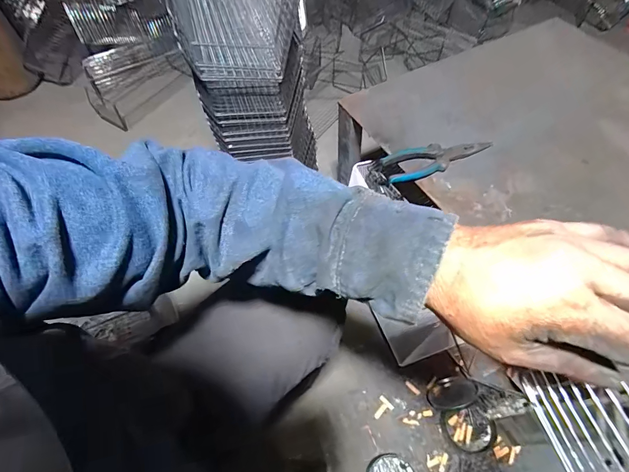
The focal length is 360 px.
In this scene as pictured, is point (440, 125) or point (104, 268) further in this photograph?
point (440, 125)

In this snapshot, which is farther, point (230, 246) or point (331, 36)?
point (331, 36)

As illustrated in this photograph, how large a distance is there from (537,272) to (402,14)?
157.4 centimetres

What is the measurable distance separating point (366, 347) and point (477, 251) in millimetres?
637

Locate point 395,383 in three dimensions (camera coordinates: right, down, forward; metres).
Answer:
(0.173, 0.314, 0.770)

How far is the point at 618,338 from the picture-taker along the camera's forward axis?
168mm

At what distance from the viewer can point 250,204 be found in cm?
25.1

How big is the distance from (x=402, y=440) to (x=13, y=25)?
1.775m

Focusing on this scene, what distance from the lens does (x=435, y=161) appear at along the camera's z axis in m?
0.580

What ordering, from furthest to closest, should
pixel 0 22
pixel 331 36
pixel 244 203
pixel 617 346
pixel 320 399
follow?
1. pixel 331 36
2. pixel 0 22
3. pixel 320 399
4. pixel 244 203
5. pixel 617 346

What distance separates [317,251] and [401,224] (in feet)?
0.184

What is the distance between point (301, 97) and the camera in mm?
617

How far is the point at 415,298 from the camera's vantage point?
21.3cm

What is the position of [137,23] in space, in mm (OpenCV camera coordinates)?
(-632, -757, 1290)

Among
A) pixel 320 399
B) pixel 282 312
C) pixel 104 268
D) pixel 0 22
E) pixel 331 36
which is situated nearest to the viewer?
pixel 104 268

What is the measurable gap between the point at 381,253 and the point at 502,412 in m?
0.178

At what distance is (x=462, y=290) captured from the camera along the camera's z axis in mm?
199

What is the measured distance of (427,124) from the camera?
2.185 feet

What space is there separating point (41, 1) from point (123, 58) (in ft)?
1.200

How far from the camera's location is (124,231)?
0.223 metres

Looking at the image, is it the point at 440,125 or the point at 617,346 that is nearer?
the point at 617,346

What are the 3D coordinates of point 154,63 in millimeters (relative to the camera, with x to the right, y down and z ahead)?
(-570, -613, 1287)

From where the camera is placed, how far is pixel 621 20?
4.567 feet
